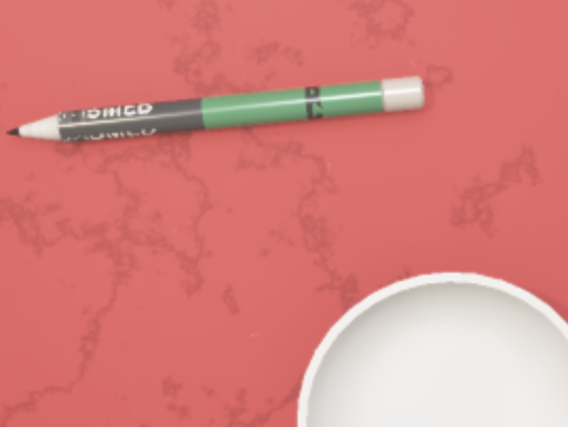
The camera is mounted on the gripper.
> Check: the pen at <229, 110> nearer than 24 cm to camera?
No.
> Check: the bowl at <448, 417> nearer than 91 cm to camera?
Yes.
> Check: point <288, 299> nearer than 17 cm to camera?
No.
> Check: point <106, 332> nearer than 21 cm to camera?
No.
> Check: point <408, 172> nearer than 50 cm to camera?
Yes.
